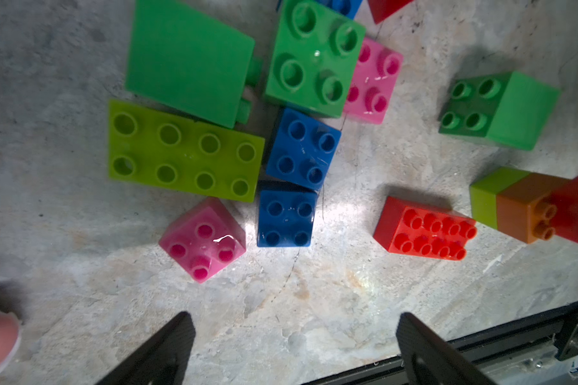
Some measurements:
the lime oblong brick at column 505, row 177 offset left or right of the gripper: Right 15.6 centimeters
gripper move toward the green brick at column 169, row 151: Left 5.5 centimeters / up 6.2 centimeters / forward 3.0 centimeters
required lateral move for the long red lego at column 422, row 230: Right
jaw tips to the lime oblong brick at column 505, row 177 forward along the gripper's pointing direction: 8.7 centimeters
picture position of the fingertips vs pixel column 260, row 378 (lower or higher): Higher
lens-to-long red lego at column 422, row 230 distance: 14.8 centimeters
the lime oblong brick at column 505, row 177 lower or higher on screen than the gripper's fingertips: Higher
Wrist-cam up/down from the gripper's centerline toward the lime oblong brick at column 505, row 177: Up
